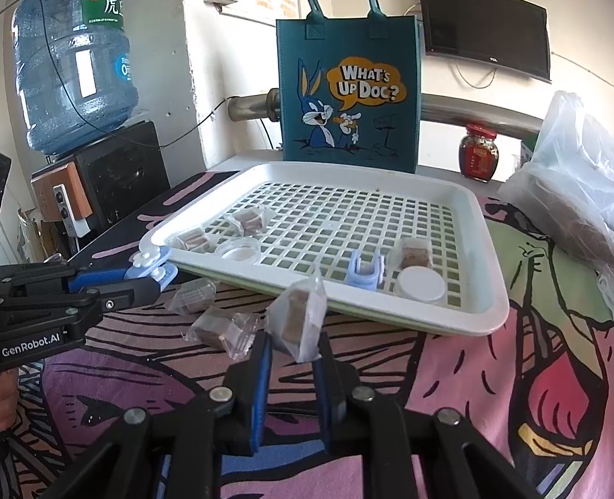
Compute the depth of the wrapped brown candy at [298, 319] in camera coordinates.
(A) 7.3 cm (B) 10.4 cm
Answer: (B)
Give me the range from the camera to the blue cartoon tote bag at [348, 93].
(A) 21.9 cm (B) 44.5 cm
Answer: (B)
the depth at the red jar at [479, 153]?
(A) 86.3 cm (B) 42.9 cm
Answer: (B)
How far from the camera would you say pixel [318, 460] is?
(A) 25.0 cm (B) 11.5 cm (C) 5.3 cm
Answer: (B)
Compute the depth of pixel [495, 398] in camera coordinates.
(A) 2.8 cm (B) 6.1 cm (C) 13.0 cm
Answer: (C)
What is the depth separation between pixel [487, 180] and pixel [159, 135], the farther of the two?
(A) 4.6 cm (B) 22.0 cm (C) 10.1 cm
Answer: (C)
